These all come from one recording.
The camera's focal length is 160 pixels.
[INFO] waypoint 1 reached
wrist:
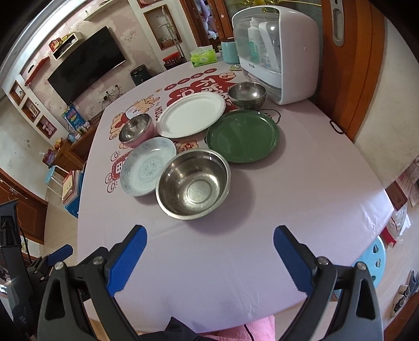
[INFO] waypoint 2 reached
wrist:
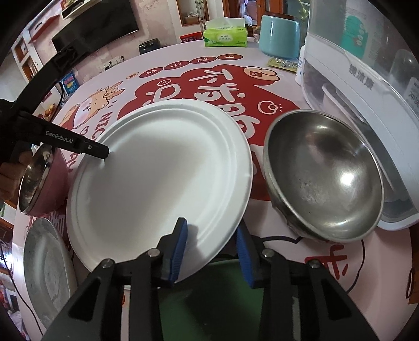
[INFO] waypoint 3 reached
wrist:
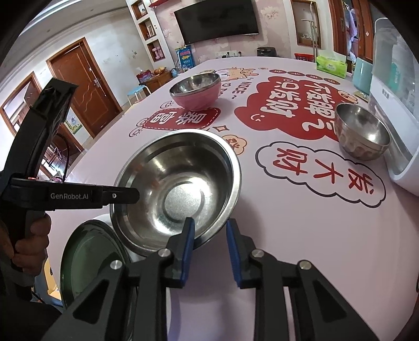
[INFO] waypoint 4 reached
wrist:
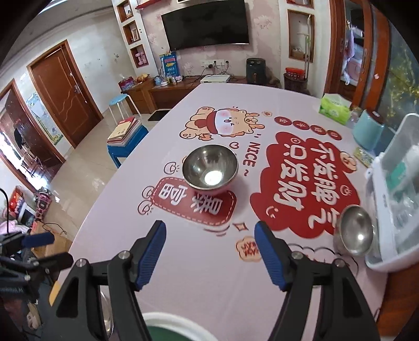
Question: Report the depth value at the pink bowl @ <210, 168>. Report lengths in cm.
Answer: 36.9 centimeters.

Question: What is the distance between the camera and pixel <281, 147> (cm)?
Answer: 42.4 centimeters.

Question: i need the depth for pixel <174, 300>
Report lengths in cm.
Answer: 24.2 centimeters.

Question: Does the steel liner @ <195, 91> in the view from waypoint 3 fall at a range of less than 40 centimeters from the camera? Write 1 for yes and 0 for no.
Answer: 1

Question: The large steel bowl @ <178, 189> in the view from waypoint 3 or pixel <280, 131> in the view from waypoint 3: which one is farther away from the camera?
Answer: Pixel <280, 131> in the view from waypoint 3.

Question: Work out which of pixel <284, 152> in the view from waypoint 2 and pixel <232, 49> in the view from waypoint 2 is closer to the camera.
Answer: Pixel <284, 152> in the view from waypoint 2.

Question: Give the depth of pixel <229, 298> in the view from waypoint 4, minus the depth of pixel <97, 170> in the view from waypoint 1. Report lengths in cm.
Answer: -26.8 centimeters.

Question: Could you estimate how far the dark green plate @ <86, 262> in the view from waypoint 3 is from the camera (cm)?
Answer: 14.9 centimeters.

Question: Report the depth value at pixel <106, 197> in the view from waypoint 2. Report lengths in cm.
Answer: 15.5 centimeters.

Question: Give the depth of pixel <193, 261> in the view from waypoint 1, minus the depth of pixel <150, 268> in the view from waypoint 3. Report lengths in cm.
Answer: 20.7 centimeters.

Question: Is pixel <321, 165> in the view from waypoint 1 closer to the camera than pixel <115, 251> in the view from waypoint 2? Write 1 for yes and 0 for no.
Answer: 0

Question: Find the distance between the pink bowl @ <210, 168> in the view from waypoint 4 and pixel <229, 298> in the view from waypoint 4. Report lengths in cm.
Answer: 27.9 centimeters.

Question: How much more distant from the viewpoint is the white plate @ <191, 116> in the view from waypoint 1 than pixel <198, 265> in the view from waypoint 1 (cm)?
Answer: 21.0 centimeters.

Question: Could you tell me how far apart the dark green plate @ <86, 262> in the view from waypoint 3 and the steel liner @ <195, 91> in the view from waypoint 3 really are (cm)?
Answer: 35.3 centimeters.

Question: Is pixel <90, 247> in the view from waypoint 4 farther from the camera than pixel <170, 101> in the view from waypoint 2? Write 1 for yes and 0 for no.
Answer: 1

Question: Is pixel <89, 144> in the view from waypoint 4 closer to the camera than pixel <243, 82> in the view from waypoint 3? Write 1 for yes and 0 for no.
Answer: 0

